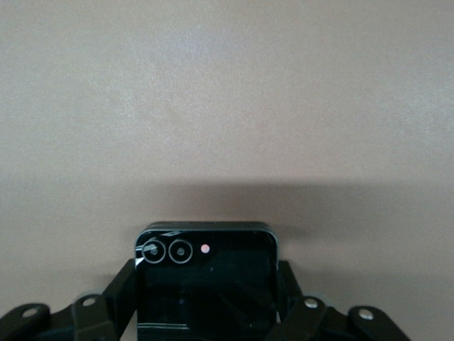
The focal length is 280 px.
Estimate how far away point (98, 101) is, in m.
0.146
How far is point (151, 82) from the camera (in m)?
0.145
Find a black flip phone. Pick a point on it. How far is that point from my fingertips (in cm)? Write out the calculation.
Where the fingertips would meet: at (210, 271), depth ≈ 16.4 cm
Black flip phone: at (207, 275), depth ≈ 13.5 cm
Forward = object depth - fingertip depth = 13.5 - 16.4 = -2.9 cm
Right of the fingertips ≈ 0.0 cm
Down from the fingertips ≈ -0.9 cm
Straight-line distance = √(forward² + right² + down²) = √((-2.9)² + 0.0² + (-0.9)²) = 3.0 cm
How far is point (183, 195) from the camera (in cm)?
14.9
